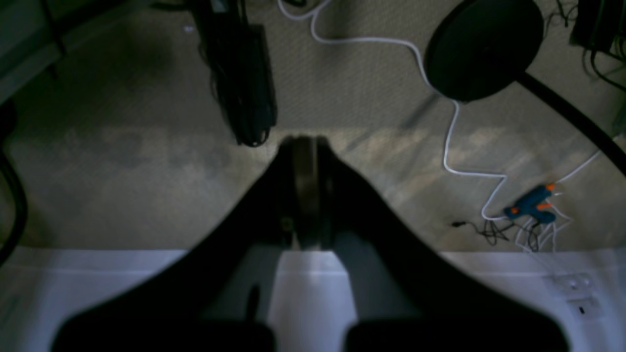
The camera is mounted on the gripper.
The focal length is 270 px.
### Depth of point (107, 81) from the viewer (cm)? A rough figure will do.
56 centimeters

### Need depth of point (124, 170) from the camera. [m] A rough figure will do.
0.72 meters

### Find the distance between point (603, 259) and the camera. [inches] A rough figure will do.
46 inches

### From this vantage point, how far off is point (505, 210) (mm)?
921 millimeters

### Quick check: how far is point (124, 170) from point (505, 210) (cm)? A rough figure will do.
120 centimeters

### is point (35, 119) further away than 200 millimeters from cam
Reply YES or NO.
YES

